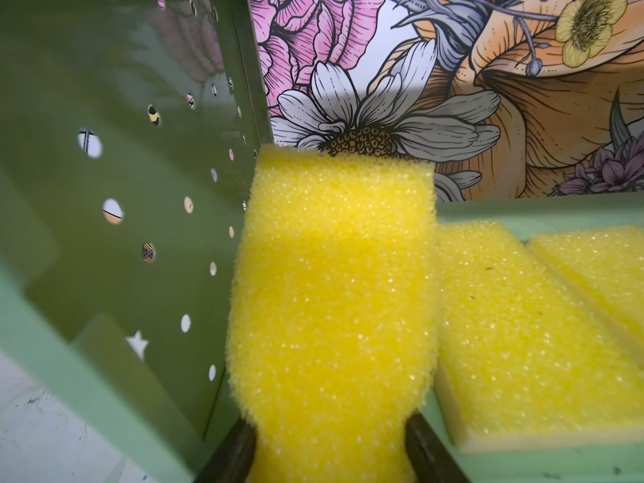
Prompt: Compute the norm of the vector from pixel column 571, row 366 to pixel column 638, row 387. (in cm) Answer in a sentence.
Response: The distance separating pixel column 571, row 366 and pixel column 638, row 387 is roughly 1.9 cm.

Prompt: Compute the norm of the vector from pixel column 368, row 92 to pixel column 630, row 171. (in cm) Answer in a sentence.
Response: The distance separating pixel column 368, row 92 and pixel column 630, row 171 is roughly 34.2 cm.

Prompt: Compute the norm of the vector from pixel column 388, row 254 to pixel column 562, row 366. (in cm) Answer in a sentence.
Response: The distance separating pixel column 388, row 254 and pixel column 562, row 366 is roughly 7.7 cm.

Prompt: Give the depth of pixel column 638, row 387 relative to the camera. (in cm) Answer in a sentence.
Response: In this image, the depth of pixel column 638, row 387 is roughly 8.7 cm.

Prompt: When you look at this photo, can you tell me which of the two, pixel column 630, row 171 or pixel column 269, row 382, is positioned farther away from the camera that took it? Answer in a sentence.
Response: In terms of distance to the camera, between pixel column 630, row 171 and pixel column 269, row 382 the larger belongs to pixel column 630, row 171.

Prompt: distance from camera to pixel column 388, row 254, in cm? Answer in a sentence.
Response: The depth of pixel column 388, row 254 is 8.9 cm.

